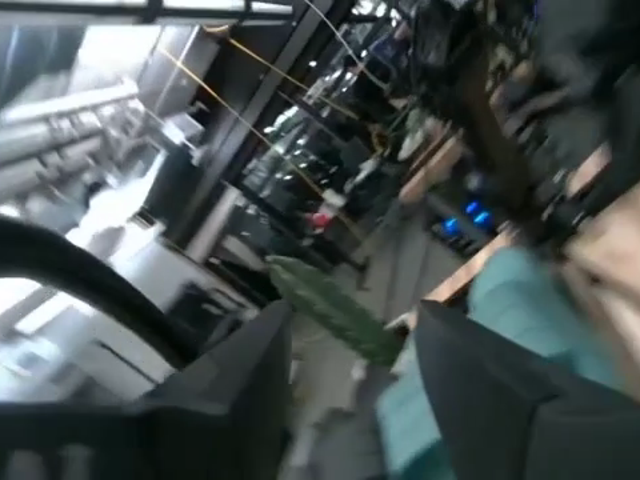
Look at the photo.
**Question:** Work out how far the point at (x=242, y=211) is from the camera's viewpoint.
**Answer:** 5.38 metres.

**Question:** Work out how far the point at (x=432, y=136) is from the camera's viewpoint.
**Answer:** 2.32 metres.

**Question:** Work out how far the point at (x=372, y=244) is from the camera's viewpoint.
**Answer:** 5.10 metres.

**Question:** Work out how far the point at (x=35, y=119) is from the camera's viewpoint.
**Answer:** 3.29 metres.

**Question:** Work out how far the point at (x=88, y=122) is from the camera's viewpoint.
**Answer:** 3.87 metres.

